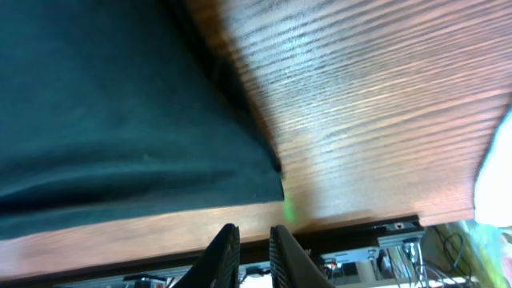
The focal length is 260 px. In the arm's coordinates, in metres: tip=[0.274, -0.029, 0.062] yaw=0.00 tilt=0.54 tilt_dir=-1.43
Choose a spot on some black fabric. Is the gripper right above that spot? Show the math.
Black fabric: pixel (132, 143)
Spot straight below the gripper: (243, 101)
Offset right in the image ≈ -0.063 m
Offset up in the image ≈ -0.020 m
Image right, in the arm's axes = (cos(yaw), sin(yaw)) = (cos(0.00), sin(0.00)) = (1.000, 0.000)
Image up, in the arm's axes = (-sin(yaw), cos(yaw)) = (0.000, 1.000)
Move = offset right × image right + offset up × image up = -0.063 × (1.000, 0.000) + (-0.020) × (0.000, 1.000) = (-0.063, -0.020) m
New position = tip + move = (0.274, -0.029) + (-0.063, -0.020) = (0.211, -0.049) m
Distance to move = √((-0.063)² + (-0.020)²) = 0.066 m
Lined up (within 0.02 m)? 0.066 ≥ 0.02, so no
